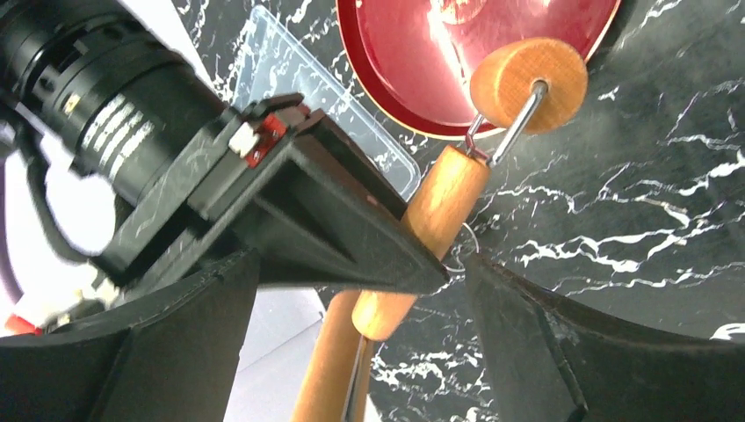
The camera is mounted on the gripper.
<question>How far does the wooden handle at (321, 399) sit from the gripper fingertips, in cm? Reply in plain English.</question>
<answer>About 5.9 cm from the wooden handle at (321, 399).</answer>
<question>Lateral offset, tool tip to the light-brown wooden cylindrical roller at (536, 59), in cm? Reply in plain English.</question>
<answer>Close to 5.7 cm to the right.</answer>
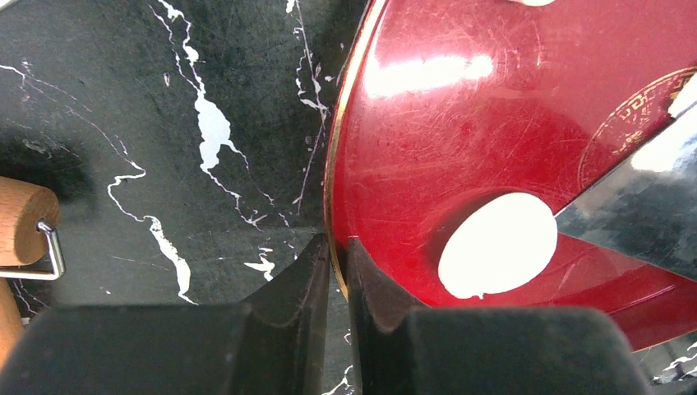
<question>How far does the red plate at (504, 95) sit from the gripper fingertips, in cm? Reply in plain English.</question>
<answer>About 8.6 cm from the red plate.</answer>
